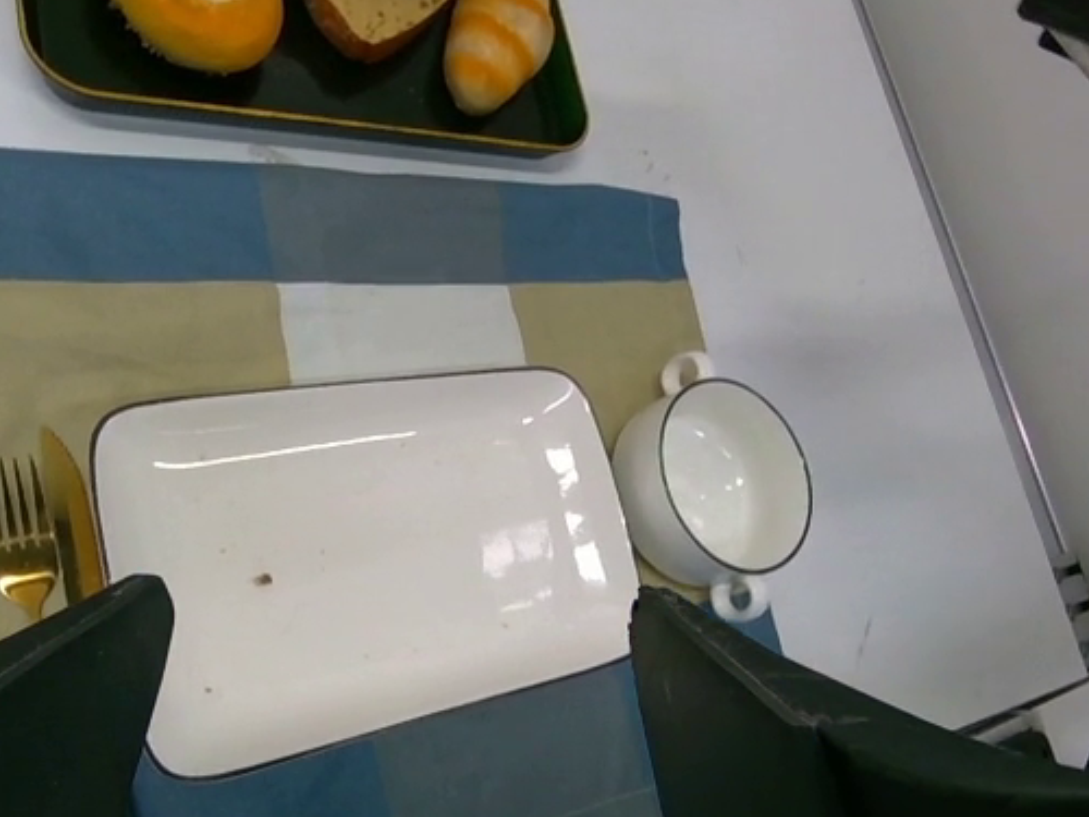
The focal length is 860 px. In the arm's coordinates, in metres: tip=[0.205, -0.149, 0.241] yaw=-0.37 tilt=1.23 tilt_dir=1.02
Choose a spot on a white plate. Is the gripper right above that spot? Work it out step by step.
White plate: at (382, 552)
Spot straight below the gripper: (169, 697)
Error right in the image ~ 0.088 m
Error up in the image ~ 0.069 m
Image right, in the arm's axes = (cos(yaw), sin(yaw)) = (cos(-0.37), sin(-0.37)) = (0.932, -0.362)
Image up, in the arm's axes = (-sin(yaw), cos(yaw)) = (0.362, 0.932)
Move = error right * image right + error up * image up = 0.088 * (0.932, -0.362) + 0.069 * (0.362, 0.932) = (0.107, 0.032) m
New position = tip + move = (0.205, -0.149) + (0.107, 0.032) = (0.312, -0.117) m
Distance to move = sqrt(0.107**2 + 0.032**2) = 0.112 m
Lined up (within 0.02 m)? 0.112 >= 0.02, so no
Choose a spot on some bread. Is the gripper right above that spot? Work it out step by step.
Bread: at (504, 27)
Spot straight below the gripper: (169, 697)
Error right in the image ~ 0.142 m
Error up in the image ~ 0.376 m
Image right, in the arm's axes = (cos(yaw), sin(yaw)) = (cos(-0.37), sin(-0.37)) = (0.932, -0.362)
Image up, in the arm's axes = (-sin(yaw), cos(yaw)) = (0.362, 0.932)
Move = error right * image right + error up * image up = 0.142 * (0.932, -0.362) + 0.376 * (0.362, 0.932) = (0.268, 0.299) m
New position = tip + move = (0.205, -0.149) + (0.268, 0.299) = (0.473, 0.150) m
Distance to move = sqrt(0.268**2 + 0.299**2) = 0.402 m
Lined up (within 0.02 m)? 0.402 >= 0.02, so no
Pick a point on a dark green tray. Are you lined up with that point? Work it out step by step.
Dark green tray: at (306, 88)
Spot straight below the gripper: (169, 697)
Error right in the image ~ 0.039 m
Error up in the image ~ 0.318 m
Image right, in the arm's axes = (cos(yaw), sin(yaw)) = (cos(-0.37), sin(-0.37)) = (0.932, -0.362)
Image up, in the arm's axes = (-sin(yaw), cos(yaw)) = (0.362, 0.932)
Move = error right * image right + error up * image up = 0.039 * (0.932, -0.362) + 0.318 * (0.362, 0.932) = (0.151, 0.282) m
New position = tip + move = (0.205, -0.149) + (0.151, 0.282) = (0.356, 0.133) m
Distance to move = sqrt(0.151**2 + 0.282**2) = 0.320 m
Lined up (within 0.02 m)? 0.320 >= 0.02, so no
